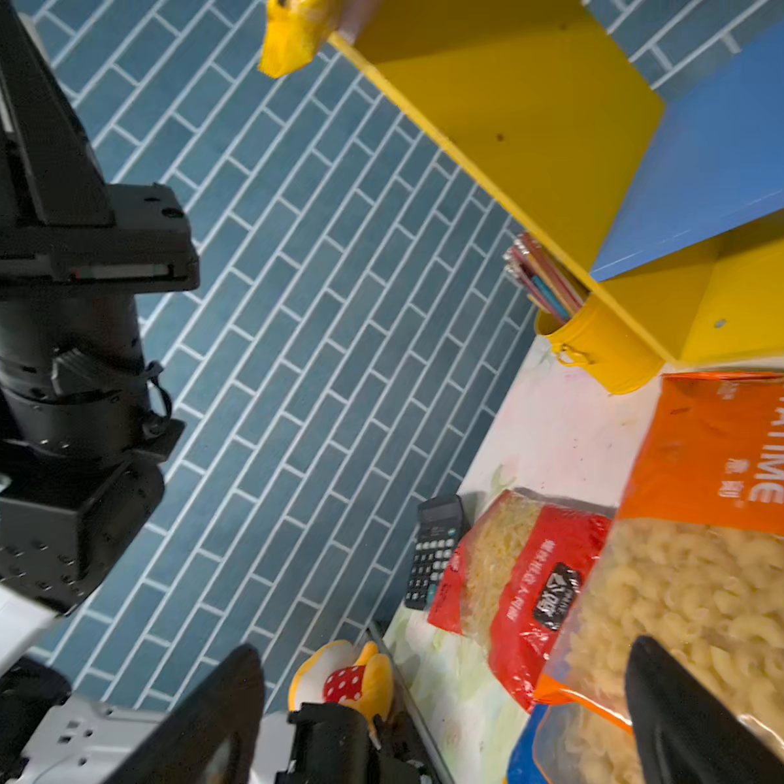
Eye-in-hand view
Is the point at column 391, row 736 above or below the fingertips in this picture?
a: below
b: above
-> a
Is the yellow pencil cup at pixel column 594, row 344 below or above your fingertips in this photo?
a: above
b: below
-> a
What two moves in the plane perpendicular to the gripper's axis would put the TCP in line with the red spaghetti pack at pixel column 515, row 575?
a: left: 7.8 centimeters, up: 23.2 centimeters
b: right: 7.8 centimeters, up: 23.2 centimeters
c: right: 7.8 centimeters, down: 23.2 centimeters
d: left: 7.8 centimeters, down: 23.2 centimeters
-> c
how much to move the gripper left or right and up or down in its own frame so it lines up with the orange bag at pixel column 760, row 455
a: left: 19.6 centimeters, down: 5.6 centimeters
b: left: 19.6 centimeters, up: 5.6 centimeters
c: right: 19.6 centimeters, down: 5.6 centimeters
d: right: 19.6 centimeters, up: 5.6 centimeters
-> c
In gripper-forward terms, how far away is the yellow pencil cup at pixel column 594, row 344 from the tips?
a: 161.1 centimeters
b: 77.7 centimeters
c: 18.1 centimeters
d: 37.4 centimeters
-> d
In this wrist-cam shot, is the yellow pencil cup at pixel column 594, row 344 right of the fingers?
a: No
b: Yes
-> b
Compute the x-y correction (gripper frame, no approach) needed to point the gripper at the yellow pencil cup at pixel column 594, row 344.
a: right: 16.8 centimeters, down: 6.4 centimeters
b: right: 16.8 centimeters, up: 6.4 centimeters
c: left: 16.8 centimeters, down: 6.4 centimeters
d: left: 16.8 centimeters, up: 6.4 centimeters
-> a
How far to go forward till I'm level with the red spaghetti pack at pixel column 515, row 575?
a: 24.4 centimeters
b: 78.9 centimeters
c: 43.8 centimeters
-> a
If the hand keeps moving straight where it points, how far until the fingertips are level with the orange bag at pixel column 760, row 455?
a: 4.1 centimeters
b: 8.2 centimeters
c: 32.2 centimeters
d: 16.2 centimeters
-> d
